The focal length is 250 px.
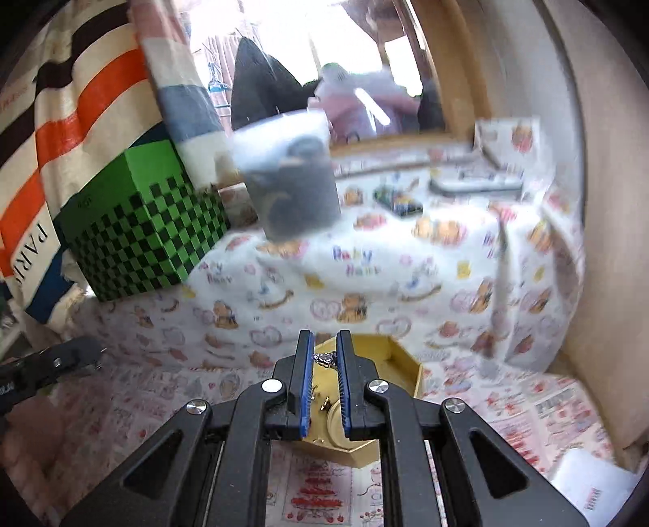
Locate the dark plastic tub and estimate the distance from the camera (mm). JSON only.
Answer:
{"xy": [292, 182], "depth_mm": 186}

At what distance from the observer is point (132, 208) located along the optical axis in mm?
157

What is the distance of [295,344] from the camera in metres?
0.250

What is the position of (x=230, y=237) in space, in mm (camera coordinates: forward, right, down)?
(261, -105, -40)

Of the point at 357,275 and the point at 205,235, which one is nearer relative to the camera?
the point at 357,275

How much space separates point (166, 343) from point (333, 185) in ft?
0.931

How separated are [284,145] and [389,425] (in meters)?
0.182

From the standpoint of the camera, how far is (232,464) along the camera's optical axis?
45mm

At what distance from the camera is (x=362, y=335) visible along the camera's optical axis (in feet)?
0.761

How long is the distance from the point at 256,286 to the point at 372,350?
0.128 meters

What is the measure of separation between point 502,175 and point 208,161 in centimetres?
30.2

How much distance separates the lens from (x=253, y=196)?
20.2cm

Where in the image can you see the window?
(357, 61)

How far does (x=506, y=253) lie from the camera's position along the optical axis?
173 mm

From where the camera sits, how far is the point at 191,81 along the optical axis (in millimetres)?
167

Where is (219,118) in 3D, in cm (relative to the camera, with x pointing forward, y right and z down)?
(21.4, -11.4, -16.8)

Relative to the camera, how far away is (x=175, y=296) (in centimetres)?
22.9

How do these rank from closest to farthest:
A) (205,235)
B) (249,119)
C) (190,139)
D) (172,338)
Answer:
1. (190,139)
2. (205,235)
3. (172,338)
4. (249,119)

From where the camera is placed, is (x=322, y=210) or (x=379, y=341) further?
(x=379, y=341)
